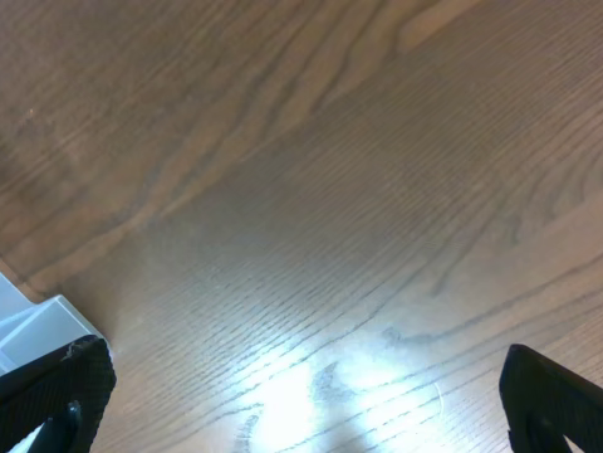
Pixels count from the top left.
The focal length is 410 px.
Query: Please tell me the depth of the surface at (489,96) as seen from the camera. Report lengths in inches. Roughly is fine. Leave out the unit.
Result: 12
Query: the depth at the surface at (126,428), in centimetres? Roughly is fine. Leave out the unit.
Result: 35
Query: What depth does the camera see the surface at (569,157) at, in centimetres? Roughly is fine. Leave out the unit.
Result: 32
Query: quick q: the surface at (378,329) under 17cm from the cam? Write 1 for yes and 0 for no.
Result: 0
